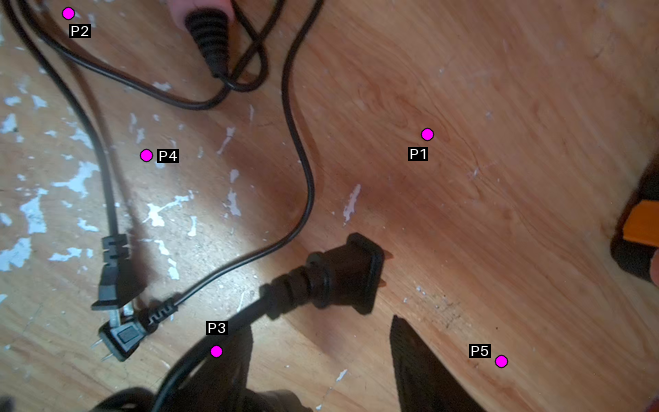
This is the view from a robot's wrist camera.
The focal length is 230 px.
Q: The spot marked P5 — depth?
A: approximately 8.4 inches
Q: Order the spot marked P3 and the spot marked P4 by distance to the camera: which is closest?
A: the spot marked P3
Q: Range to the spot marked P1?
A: approximately 7.1 inches
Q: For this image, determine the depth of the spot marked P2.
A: approximately 5.8 inches
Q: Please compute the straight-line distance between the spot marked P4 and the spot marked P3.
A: approximately 5.8 inches
